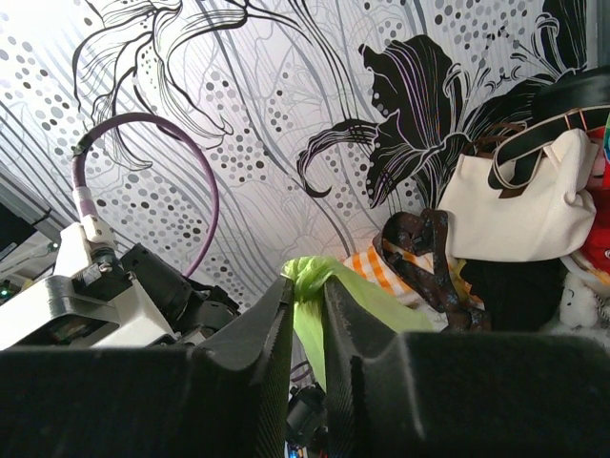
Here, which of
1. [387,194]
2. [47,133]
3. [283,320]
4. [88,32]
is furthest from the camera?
[387,194]

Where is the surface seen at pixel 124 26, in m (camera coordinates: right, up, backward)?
(-0.267, 0.305, -0.537)

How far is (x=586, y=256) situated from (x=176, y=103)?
2.272 ft

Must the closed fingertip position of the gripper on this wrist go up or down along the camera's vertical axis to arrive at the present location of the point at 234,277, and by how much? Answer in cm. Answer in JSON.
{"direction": "down", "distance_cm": 8.1}

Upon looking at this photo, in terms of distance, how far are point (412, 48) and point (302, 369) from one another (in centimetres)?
62.8

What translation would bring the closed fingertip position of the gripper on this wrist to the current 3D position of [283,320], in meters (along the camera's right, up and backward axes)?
(-0.006, -0.004, 0.054)

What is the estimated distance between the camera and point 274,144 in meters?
0.691

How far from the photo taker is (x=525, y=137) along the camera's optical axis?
620 millimetres

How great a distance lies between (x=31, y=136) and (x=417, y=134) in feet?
2.254

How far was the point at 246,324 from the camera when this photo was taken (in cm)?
9.2

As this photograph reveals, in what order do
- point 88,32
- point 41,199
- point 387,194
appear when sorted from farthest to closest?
point 387,194 > point 41,199 > point 88,32

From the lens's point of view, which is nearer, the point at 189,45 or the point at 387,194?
the point at 189,45

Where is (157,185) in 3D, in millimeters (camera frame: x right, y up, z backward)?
(-278, 91, -691)

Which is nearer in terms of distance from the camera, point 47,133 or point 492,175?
point 47,133

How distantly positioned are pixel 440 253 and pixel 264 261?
382mm

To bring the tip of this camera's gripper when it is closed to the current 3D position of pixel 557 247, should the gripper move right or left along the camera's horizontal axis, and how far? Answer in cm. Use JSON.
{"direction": "right", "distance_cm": 38.5}

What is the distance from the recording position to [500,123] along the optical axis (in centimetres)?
71.2

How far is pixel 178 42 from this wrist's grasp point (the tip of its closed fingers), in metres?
0.554

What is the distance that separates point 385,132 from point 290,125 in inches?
7.42

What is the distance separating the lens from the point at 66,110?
1.924 feet

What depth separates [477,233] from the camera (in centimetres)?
69.6

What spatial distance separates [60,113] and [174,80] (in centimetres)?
19.0

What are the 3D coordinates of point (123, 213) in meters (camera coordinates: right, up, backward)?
(-0.353, 0.040, -0.710)

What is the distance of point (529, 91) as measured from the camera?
725mm

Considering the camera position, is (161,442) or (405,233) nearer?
(161,442)

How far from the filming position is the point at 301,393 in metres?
0.595

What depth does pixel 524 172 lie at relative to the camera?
659 mm
